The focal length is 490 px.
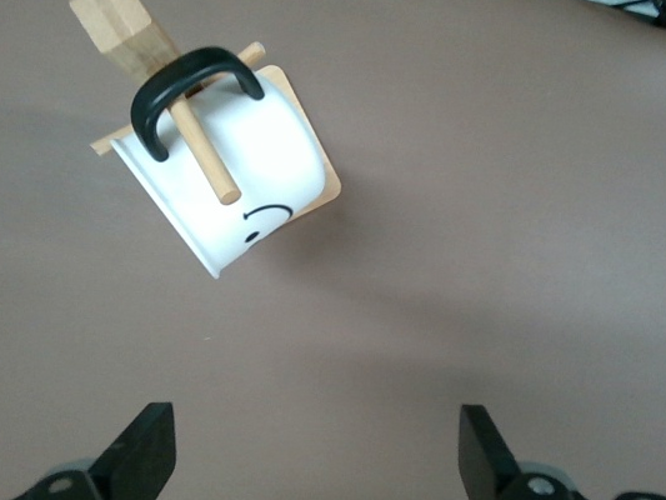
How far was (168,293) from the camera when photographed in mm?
539

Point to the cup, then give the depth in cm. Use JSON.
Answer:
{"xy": [245, 173], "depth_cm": 25.0}

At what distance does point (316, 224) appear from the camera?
540 mm

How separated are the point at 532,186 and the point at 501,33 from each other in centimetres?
17.9

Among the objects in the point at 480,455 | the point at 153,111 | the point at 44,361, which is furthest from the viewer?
the point at 44,361

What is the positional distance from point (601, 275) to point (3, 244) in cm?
67.0

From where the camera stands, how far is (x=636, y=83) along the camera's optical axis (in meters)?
0.541

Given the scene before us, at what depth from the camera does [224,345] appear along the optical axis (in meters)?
0.539

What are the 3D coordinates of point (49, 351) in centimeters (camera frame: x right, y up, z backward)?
(-31.1, -11.2, -53.8)

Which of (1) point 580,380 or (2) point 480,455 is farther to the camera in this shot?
(1) point 580,380

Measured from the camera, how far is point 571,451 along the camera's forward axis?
54.0 centimetres

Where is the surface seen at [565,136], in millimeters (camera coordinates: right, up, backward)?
(265, 129, -541)

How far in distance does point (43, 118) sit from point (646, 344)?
2.381 feet

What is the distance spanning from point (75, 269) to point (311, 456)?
1.093 feet

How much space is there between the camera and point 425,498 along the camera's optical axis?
0.539 meters

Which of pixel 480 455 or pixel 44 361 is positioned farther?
pixel 44 361

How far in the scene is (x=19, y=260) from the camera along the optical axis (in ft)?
1.765

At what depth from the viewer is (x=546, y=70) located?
0.541 metres
